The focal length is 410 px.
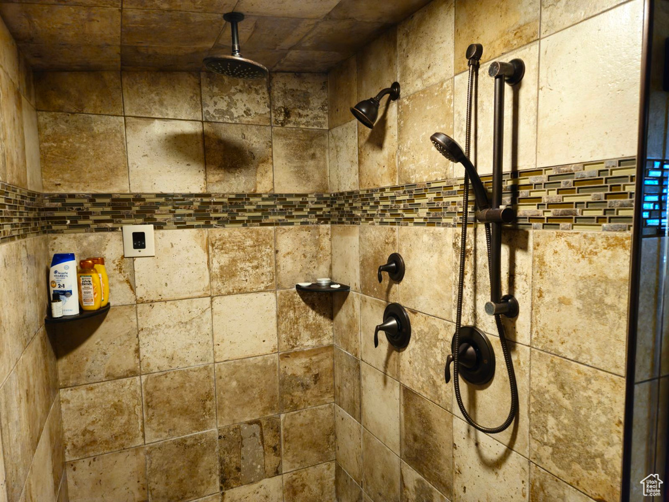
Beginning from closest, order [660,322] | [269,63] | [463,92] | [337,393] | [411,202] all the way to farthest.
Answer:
[660,322] → [463,92] → [411,202] → [269,63] → [337,393]

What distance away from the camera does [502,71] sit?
1.02 m

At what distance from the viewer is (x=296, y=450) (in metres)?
2.13

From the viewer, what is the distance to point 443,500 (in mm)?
1435

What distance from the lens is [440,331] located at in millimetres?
1393

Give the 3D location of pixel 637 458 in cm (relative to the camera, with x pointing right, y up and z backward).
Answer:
(63, -43, -86)

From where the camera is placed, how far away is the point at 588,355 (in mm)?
928

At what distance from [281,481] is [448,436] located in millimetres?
1109

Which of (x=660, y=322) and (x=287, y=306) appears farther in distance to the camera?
(x=287, y=306)

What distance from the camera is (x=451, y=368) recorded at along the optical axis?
4.52 ft

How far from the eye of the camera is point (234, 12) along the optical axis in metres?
1.32

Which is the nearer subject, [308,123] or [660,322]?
[660,322]

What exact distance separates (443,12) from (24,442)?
1.78m

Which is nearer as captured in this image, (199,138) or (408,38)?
(408,38)

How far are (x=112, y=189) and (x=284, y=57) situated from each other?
3.03 feet

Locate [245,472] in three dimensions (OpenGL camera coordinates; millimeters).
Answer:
(-434, -1089, -2031)

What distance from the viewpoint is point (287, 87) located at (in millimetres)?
2008

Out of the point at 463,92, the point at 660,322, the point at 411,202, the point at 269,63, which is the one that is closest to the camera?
the point at 660,322

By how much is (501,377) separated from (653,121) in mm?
725

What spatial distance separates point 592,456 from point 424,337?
0.62 m

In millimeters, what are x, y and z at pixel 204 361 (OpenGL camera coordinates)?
(-608, -517, -1931)

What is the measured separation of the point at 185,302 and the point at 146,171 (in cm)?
60

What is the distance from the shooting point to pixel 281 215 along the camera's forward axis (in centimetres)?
203
